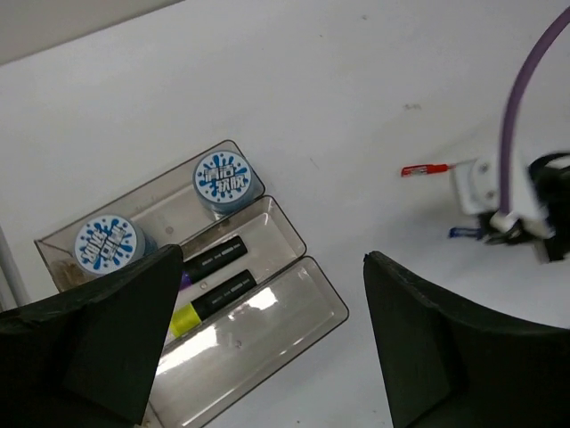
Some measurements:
Test item: indicate whether the tray at [234, 351] is located left or right of the gripper.
Confirmed: left.
Could you estimate how far the tray at [234, 351] is from the camera (centimetres)?
The depth is 39.1 centimetres.
